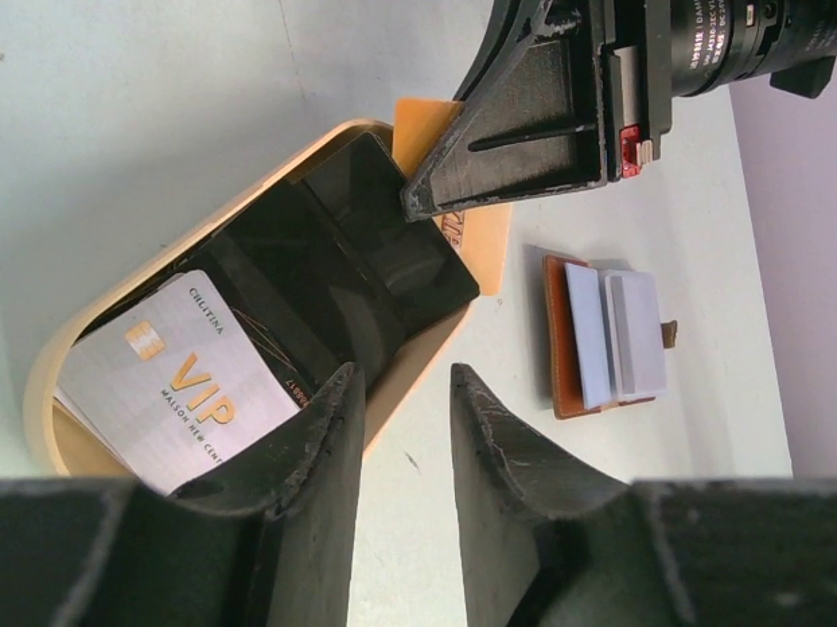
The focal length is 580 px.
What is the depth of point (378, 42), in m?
0.31
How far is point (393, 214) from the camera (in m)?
0.24
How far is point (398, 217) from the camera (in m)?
0.24
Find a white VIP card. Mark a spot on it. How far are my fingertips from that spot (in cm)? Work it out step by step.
Where the fingertips would meet: at (406, 375), depth ≈ 14.9 cm
White VIP card: at (176, 394), depth ≈ 19.0 cm
Ahead = object depth - fingertip depth = 19.0 - 14.9 = 4.1 cm
Right of the fingertips ≈ -7.6 cm
Down from the fingertips ≈ 1.1 cm
Straight-line distance = √(ahead² + right² + down²) = √(4.1² + (-7.6)² + 1.1²) = 8.7 cm
